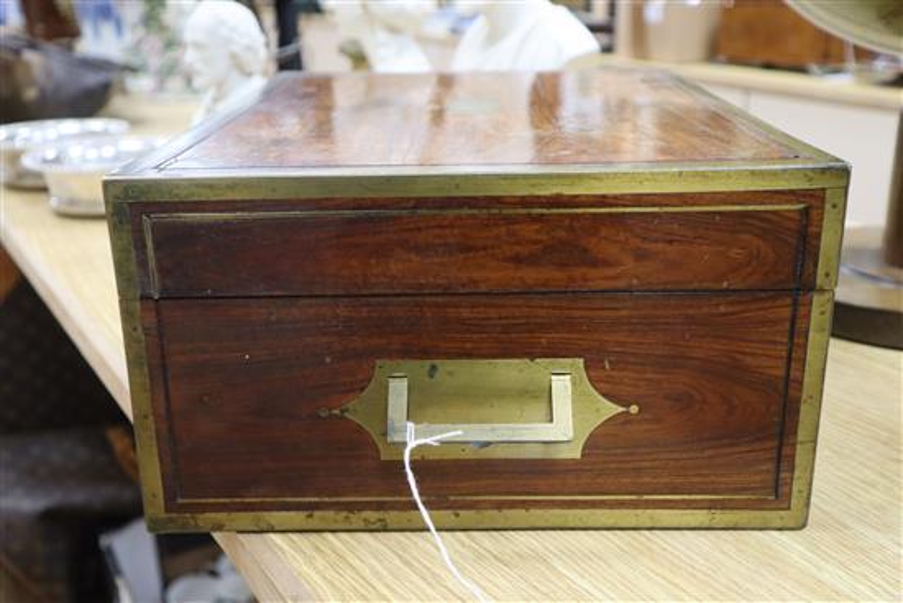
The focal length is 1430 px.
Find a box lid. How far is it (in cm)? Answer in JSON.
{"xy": [481, 132], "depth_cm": 57.2}
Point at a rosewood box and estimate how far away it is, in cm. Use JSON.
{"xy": [480, 306], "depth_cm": 51.0}
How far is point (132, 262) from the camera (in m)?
0.504
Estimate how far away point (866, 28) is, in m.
0.706
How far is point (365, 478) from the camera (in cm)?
52.9
